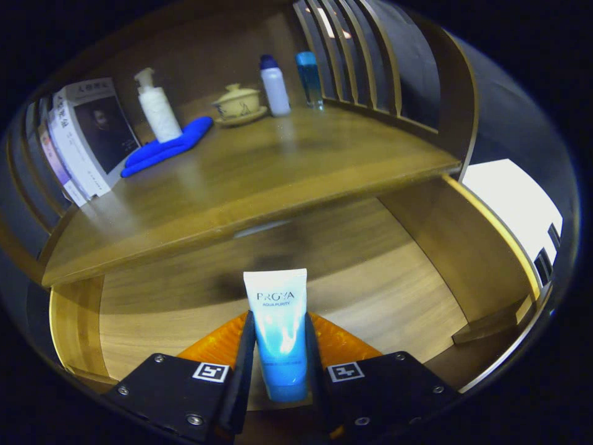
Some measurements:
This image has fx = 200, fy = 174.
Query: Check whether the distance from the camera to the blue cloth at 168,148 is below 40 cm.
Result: yep
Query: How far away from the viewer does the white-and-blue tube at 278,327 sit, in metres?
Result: 0.112 m
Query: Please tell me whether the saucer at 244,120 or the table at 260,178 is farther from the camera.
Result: the saucer
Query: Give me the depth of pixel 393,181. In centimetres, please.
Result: 12.1 cm
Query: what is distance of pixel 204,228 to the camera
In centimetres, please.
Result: 11.0 cm
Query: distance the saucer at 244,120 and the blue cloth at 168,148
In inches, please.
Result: 4.8 in
